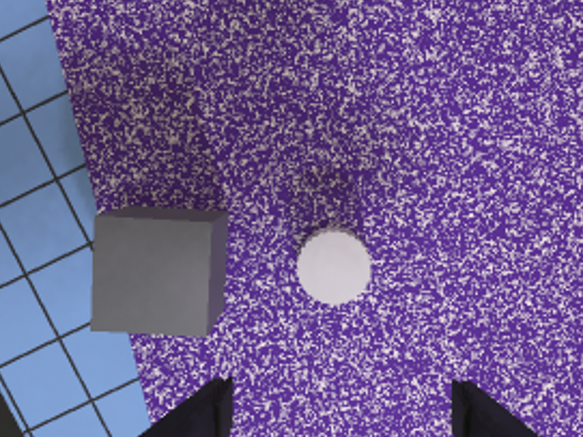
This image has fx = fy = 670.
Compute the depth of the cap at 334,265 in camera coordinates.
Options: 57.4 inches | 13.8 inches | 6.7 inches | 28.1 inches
13.8 inches
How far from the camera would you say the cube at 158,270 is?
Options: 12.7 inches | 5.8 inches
12.7 inches
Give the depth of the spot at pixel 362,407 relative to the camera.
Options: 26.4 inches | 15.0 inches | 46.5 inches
15.0 inches
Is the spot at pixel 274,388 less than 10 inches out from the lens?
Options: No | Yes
No
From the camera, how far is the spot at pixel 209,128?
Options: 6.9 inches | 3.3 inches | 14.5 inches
14.5 inches
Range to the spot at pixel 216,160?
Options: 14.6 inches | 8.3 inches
14.6 inches
